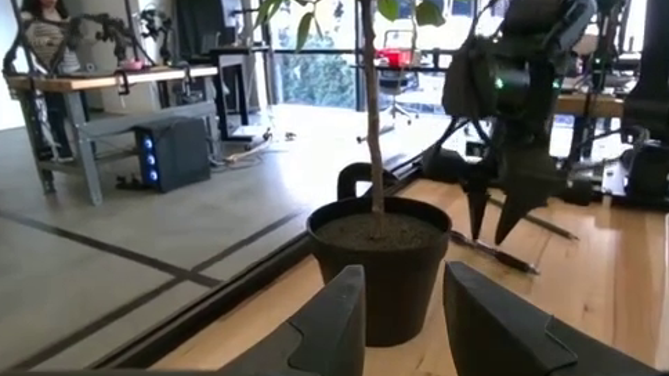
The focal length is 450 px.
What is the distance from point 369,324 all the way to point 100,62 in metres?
3.785

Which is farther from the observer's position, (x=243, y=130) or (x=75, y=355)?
(x=243, y=130)

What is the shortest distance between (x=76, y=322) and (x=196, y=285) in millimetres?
497

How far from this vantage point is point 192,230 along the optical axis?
277.6 cm

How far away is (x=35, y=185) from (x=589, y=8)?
418.0 centimetres

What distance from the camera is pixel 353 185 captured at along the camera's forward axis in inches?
29.92

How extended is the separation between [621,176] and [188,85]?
12.011ft

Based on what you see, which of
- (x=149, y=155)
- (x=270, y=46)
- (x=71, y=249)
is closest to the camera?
(x=71, y=249)

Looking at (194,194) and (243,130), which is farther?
(243,130)

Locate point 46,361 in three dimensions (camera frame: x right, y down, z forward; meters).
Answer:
(-1.034, 0.625, 1.637)

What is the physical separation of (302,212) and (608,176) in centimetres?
239.1

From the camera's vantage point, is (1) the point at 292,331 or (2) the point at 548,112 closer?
(1) the point at 292,331

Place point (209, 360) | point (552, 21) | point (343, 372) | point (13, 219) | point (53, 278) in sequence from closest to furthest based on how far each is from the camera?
1. point (343, 372)
2. point (209, 360)
3. point (552, 21)
4. point (53, 278)
5. point (13, 219)

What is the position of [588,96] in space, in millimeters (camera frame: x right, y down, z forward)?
(952, -345, 1628)

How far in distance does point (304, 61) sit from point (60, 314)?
3.866 m

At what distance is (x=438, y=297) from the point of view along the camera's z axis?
1.431ft

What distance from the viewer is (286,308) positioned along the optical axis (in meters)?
0.431

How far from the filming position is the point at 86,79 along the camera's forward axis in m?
3.011

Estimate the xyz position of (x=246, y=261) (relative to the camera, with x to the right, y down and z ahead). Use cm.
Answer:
(-45.0, 38.5, 234.0)

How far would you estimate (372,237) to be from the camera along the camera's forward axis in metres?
0.380

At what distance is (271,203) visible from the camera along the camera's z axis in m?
3.165

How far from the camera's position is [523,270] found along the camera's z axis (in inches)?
18.86

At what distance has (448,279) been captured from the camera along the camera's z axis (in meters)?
0.098
